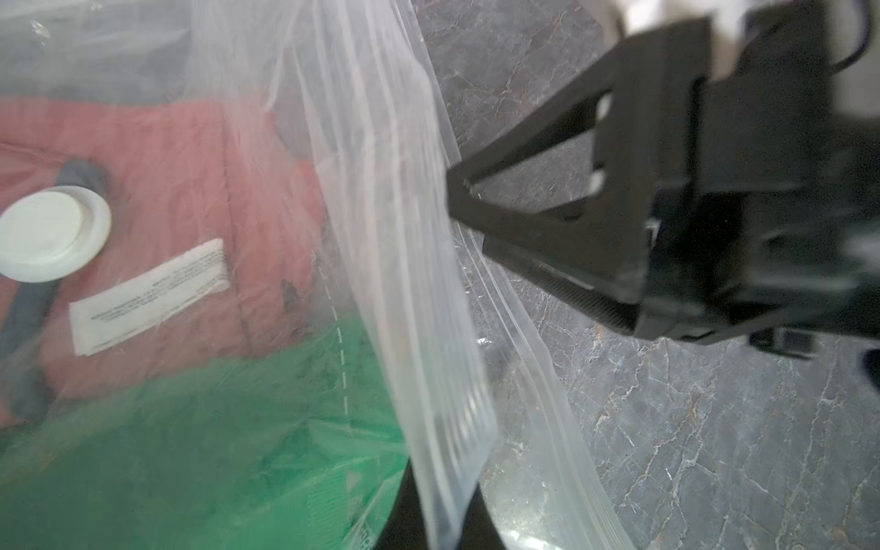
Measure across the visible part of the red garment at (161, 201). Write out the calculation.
Real size ≈ 17.1 cm
Opposite edges: (161, 106), (161, 373)
Apparent size = 373 − 106 = 267 px
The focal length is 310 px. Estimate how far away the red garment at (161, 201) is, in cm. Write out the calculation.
Depth = focal length × real size ÷ apparent size = 310 × 17.1 ÷ 267 = 19.9 cm
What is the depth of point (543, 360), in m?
0.221
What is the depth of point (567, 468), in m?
0.201
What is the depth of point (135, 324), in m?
0.174
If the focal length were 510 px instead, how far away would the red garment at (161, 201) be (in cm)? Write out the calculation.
Depth = focal length × real size ÷ apparent size = 510 × 17.1 ÷ 267 = 32.7 cm
